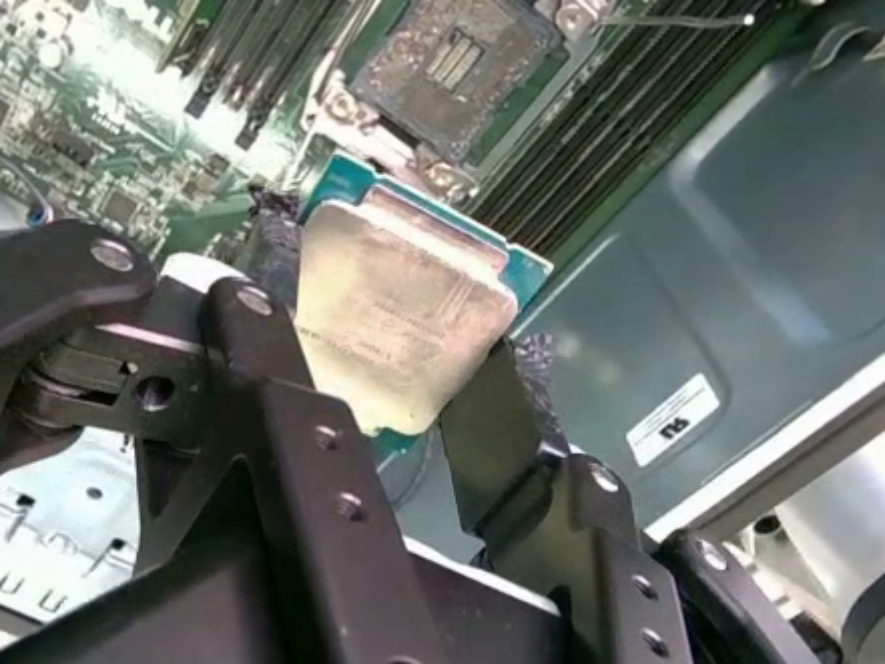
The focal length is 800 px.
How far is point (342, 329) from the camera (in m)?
0.148
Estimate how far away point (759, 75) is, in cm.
28.3
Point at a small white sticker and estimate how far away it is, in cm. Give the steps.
Pixel: (687, 408)
Edge pixels: (634, 453), (711, 389)
Apparent size = √((711 − 634)² + (453 − 389)²) = 100 px
Actual size ≈ 2.9 cm
Distance = focal length × actual size / apparent size = 800 × 2.9 / 100 = 23.2 cm
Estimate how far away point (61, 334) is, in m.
0.092
